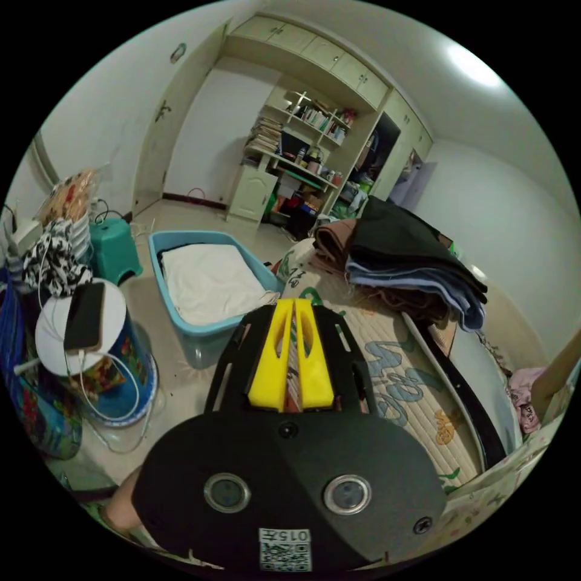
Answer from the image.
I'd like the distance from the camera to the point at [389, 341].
0.349 m
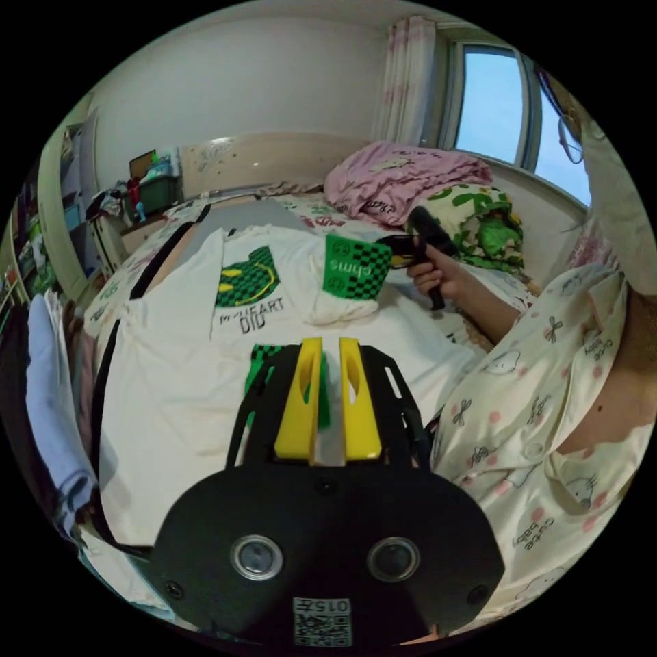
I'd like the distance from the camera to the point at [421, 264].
0.373 m
